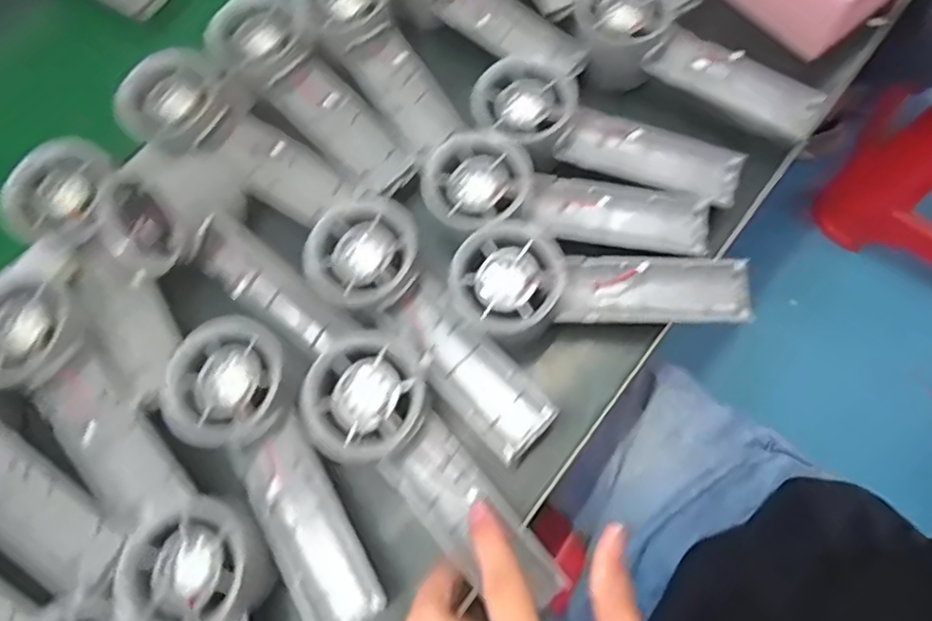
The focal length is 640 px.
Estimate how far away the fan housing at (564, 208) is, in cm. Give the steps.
Edge pixels: (421, 175), (708, 206)
Physical size ≈ 16.3 cm
Size in pixels = √((708 - 421)² + (206 - 175)²) = 289 px
Depth = focal length × physical size / size in pixels = 640 × 16.3 / 289 = 36.1 cm
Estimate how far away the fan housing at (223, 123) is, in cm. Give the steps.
Edge pixels: (134, 67), (319, 219)
Physical size ≈ 14.3 cm
Size in pixels = √((319 - 134)² + (219 - 67)²) = 239 px
Depth = focal length × physical size / size in pixels = 640 × 14.3 / 239 = 38.3 cm
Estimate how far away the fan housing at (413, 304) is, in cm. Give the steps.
Edge pixels: (321, 216), (551, 425)
Physical size ≈ 16.4 cm
Size in pixels = √((551 - 321)² + (425 - 216)²) = 311 px
Depth = focal length × physical size / size in pixels = 640 × 16.4 / 311 = 33.7 cm
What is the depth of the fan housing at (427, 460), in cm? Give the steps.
Edge pixels: (352, 333), (540, 608)
Physical size ≈ 16.5 cm
Size in pixels = √((540 - 352)² + (608 - 333)²) = 333 px
Depth = focal length × physical size / size in pixels = 640 × 16.5 / 333 = 31.7 cm
